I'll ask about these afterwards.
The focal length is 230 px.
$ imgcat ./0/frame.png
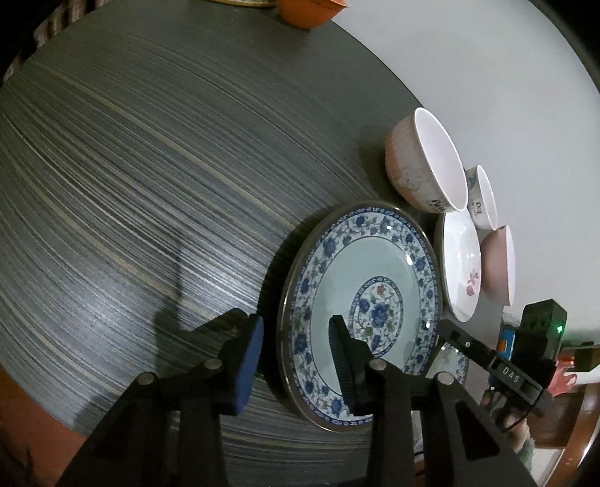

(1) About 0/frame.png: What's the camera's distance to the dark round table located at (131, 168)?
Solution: 113 millimeters.
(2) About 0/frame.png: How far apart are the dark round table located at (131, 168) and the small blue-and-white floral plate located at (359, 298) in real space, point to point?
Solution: 196 millimeters.
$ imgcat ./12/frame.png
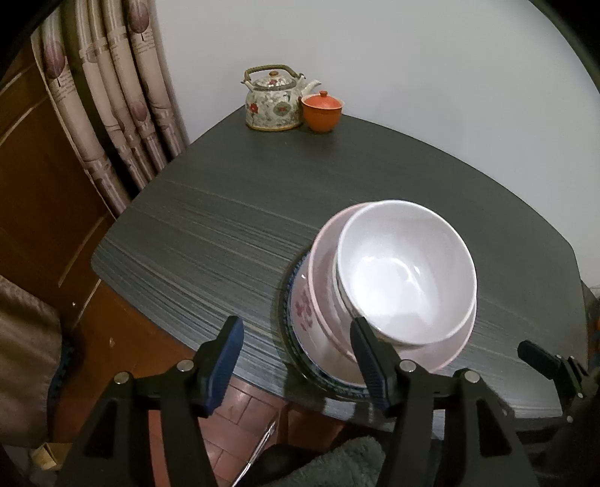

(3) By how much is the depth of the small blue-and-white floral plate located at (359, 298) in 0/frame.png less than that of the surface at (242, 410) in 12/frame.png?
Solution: 403 millimeters.
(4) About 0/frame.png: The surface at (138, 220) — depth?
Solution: 116 millimeters.
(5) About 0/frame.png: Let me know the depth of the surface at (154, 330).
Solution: 116 millimeters.
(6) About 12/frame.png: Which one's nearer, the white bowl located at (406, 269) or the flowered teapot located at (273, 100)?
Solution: The white bowl.
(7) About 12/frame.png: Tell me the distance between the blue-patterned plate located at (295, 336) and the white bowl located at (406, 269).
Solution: 109 millimeters.
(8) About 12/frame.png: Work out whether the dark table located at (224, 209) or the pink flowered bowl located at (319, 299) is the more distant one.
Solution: The dark table.
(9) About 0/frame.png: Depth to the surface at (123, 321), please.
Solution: 106 millimeters.
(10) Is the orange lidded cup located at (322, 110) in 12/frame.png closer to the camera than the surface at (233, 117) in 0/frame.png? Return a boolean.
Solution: False
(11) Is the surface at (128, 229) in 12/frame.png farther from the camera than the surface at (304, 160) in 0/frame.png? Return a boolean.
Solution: True
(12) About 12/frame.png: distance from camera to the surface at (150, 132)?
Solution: 606 millimeters.
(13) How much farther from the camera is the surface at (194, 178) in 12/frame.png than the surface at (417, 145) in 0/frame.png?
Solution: 187 millimeters.
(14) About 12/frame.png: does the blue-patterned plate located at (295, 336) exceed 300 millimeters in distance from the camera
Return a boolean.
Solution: False
